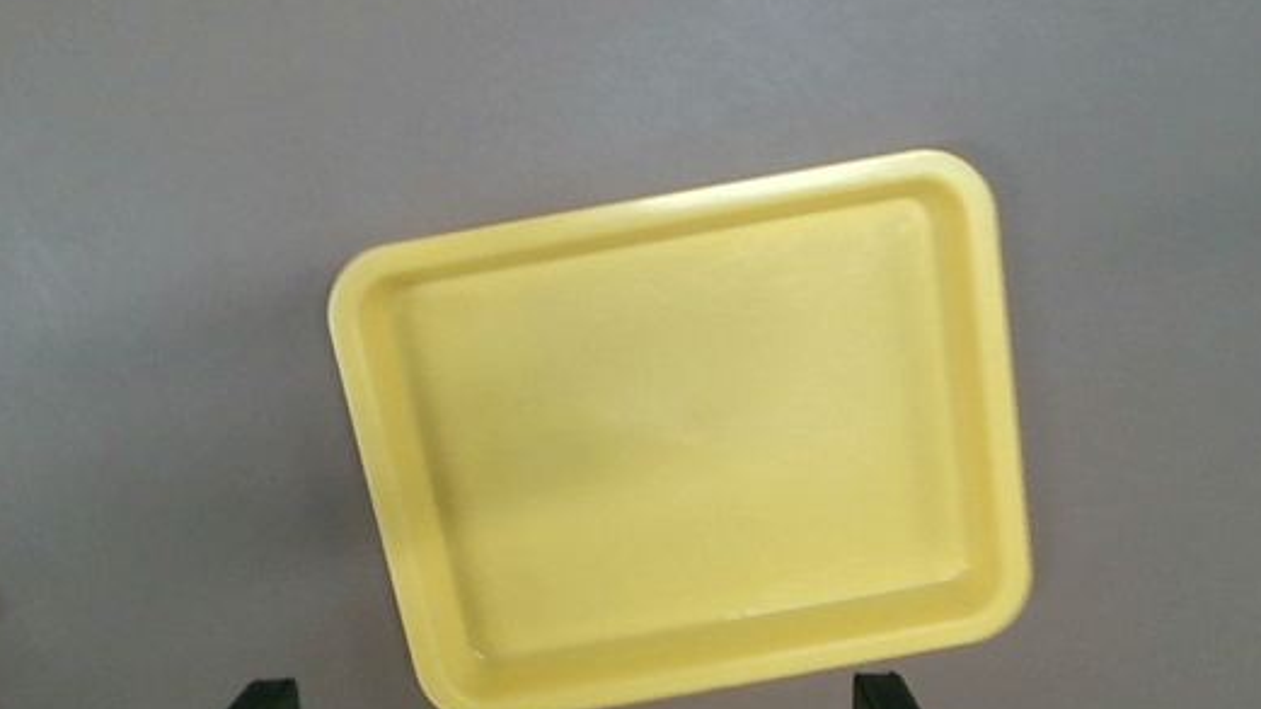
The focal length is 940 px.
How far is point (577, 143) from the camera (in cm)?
47.2
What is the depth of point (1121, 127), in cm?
47.4
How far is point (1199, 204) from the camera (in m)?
0.482
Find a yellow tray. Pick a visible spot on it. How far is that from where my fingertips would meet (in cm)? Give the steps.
Where the fingertips would meet: at (578, 693), depth ≈ 16.4 cm
Yellow tray: at (681, 434), depth ≈ 50.5 cm
Forward = object depth - fingertip depth = 50.5 - 16.4 = 34.1 cm
Right of the fingertips ≈ 3.3 cm
Down from the fingertips ≈ -1.6 cm
Distance = √(forward² + right² + down²) = √(34.1² + 3.3² + (-1.6)²) = 34.3 cm
